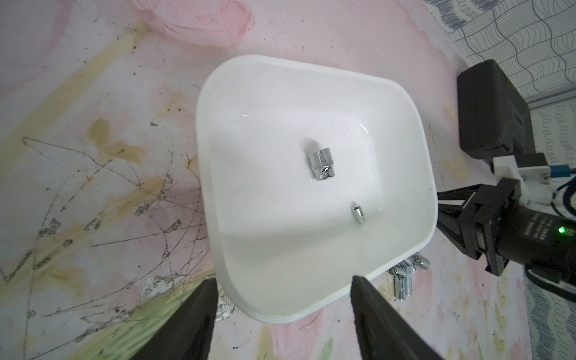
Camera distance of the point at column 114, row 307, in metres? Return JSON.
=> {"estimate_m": 0.136}
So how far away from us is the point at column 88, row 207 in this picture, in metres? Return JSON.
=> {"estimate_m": 0.137}
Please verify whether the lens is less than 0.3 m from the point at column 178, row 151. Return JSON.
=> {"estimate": true}
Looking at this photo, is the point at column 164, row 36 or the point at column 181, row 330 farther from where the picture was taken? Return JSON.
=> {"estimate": "point at column 164, row 36"}
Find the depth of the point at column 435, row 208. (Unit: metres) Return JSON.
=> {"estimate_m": 0.228}
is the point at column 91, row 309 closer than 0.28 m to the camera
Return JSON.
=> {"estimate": true}
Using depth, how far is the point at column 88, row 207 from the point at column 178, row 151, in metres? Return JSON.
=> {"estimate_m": 0.067}
